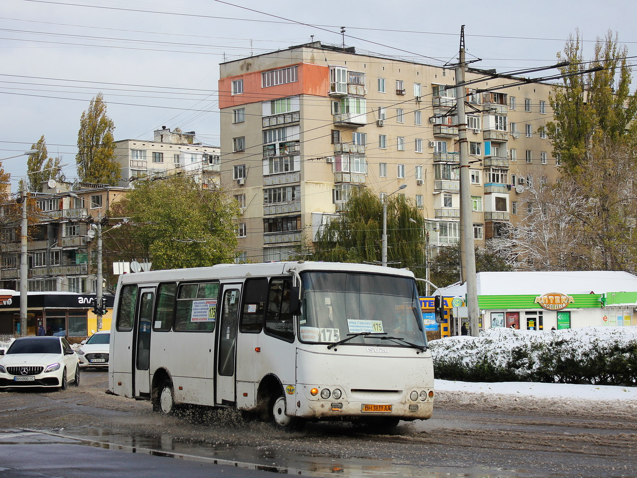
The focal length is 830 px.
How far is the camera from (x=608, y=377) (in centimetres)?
1797

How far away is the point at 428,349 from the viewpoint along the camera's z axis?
13113 mm

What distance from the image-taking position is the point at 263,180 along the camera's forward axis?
74365 mm

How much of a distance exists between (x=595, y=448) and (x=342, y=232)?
5136 cm

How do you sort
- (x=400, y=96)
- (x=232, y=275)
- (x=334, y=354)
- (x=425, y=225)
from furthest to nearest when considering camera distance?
(x=400, y=96)
(x=425, y=225)
(x=232, y=275)
(x=334, y=354)

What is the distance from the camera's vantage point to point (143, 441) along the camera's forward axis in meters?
12.2

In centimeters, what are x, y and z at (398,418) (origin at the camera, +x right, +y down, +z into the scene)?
(125, 281, 1299)

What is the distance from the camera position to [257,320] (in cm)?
1350

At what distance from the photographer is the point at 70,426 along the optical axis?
14.3 metres

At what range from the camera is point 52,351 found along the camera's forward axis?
2261 centimetres

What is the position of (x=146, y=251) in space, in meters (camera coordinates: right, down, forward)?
(-14.08, 1.04, 67.97)

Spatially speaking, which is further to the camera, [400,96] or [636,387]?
[400,96]

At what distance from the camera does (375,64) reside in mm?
76698

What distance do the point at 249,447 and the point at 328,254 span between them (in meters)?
49.7

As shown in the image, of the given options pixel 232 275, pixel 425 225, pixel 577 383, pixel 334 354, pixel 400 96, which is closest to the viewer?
pixel 334 354

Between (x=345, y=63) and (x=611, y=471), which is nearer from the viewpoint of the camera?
(x=611, y=471)

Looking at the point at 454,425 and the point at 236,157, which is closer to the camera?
the point at 454,425

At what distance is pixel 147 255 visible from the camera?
6897 centimetres

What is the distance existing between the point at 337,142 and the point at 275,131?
556 cm

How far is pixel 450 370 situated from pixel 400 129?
194ft

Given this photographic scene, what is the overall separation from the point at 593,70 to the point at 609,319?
34.5 meters

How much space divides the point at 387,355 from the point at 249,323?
247 centimetres

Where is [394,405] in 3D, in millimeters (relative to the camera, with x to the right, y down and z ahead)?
(1145, 2511, 12526)
